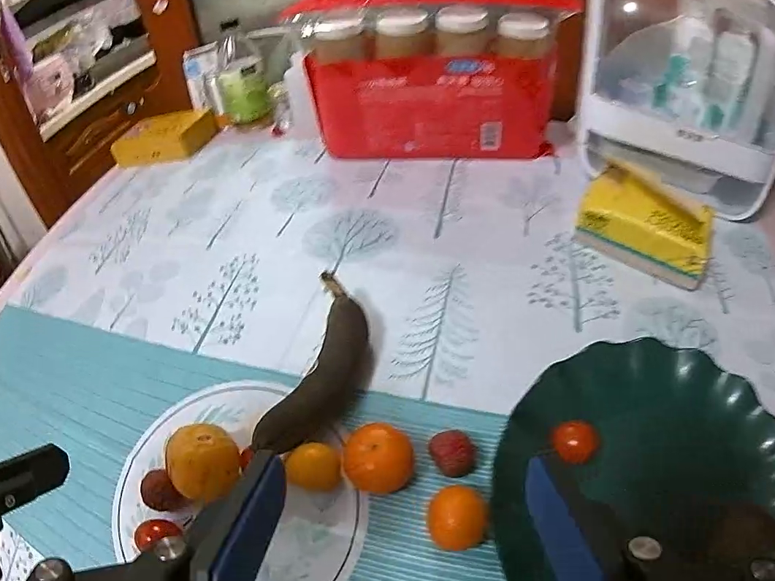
the bright orange near 377,452 - width: 44 mm
distance from camera to the dark green leaf-shaped dish: 267 mm
